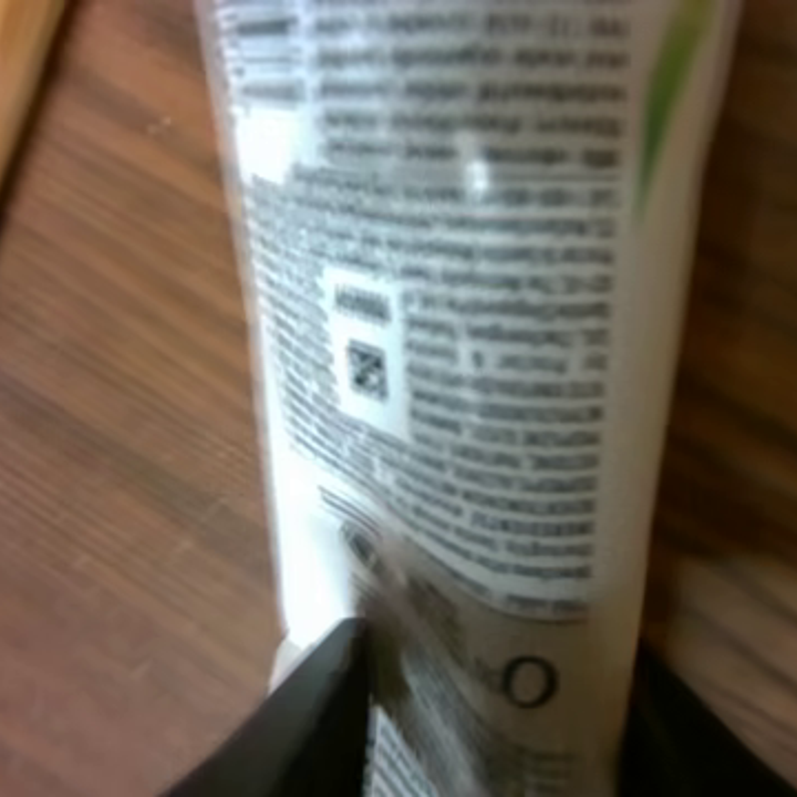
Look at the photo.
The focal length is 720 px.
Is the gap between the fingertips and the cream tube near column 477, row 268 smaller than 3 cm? Nope.
